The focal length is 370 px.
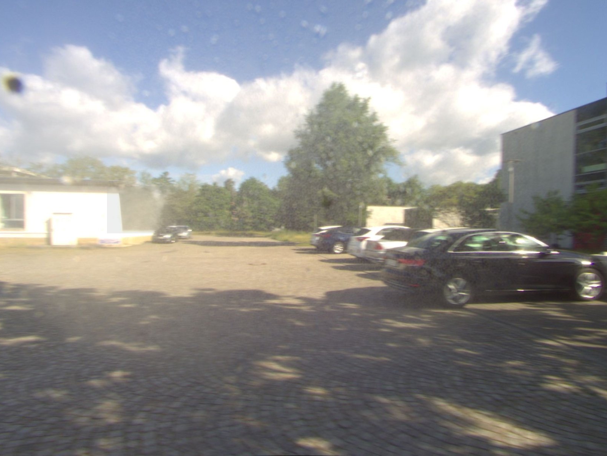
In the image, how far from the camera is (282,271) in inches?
504

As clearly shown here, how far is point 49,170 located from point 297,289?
75.4 m

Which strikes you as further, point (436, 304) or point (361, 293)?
point (361, 293)

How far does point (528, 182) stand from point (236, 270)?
21470 millimetres

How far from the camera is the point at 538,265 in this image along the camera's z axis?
720 centimetres

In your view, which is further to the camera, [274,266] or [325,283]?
[274,266]

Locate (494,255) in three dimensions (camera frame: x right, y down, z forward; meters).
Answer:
(3.60, 0.51, 7.11)

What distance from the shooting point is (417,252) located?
721 centimetres

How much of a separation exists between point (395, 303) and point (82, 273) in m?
10.4

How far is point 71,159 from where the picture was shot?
67.4 metres

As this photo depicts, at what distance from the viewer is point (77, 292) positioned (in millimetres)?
9279

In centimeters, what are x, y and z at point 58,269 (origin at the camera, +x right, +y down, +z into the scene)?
(-861, 142, 1290)

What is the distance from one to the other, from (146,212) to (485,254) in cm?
3210

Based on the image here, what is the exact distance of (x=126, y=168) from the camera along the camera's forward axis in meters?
71.5

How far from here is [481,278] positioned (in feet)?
23.0

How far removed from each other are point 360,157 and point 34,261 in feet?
62.3

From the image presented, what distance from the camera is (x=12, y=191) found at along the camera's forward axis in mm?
23675

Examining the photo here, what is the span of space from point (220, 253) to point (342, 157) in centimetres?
1133

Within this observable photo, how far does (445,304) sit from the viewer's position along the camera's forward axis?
6984mm

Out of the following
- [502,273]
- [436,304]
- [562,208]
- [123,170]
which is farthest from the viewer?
[123,170]

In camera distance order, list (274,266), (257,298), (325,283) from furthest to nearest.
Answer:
(274,266) > (325,283) > (257,298)

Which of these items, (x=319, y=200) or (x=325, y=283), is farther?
(x=319, y=200)

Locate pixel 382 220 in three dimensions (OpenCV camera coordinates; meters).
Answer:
(11.85, -1.08, 56.51)
